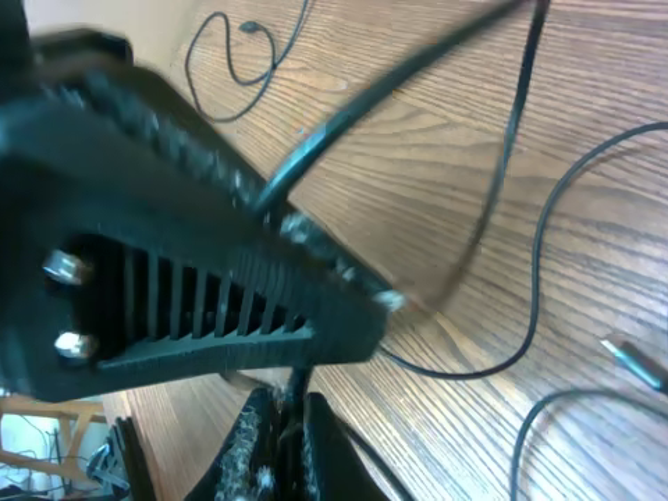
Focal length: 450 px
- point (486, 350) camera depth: 28.6 centimeters
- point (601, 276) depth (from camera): 25.4 centimeters
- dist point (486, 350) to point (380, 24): 31.0 centimeters
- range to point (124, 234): 7.4 centimeters
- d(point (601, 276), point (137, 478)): 50.7 centimeters
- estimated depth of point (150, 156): 7.6 centimeters
